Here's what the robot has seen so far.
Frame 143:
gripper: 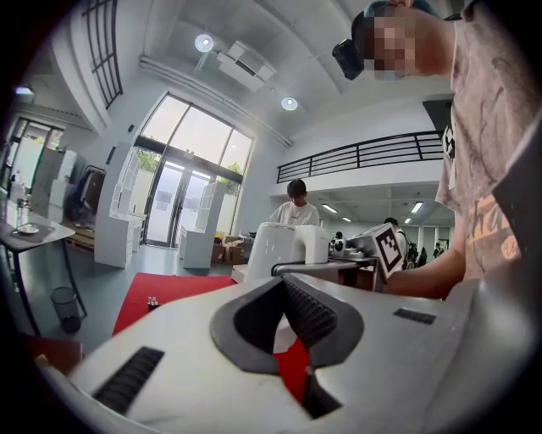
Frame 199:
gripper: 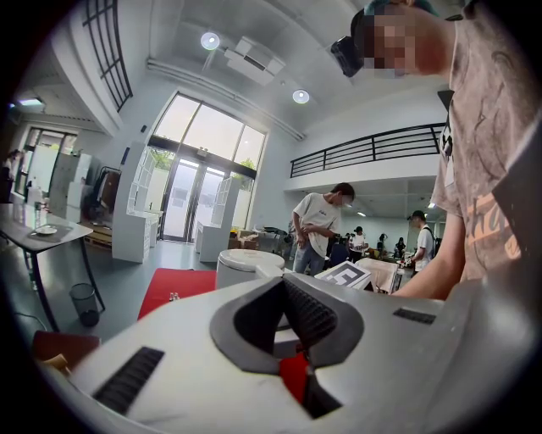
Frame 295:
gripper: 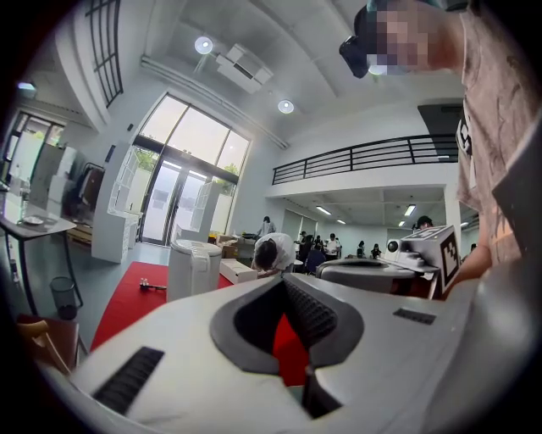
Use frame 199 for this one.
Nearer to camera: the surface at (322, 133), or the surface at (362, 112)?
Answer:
The surface at (362, 112).
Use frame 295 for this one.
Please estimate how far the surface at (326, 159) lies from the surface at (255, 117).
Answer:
roughly 10.1 ft
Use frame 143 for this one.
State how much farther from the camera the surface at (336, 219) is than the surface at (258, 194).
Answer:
Estimated 8.2 ft.
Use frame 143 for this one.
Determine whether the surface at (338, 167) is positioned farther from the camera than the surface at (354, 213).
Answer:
No.
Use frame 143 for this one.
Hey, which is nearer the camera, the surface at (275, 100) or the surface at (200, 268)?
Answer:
That would be the surface at (200, 268).
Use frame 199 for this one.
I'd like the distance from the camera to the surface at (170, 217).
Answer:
9.7 ft or so.
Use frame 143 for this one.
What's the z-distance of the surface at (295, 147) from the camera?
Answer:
Its depth is about 15.2 ft.
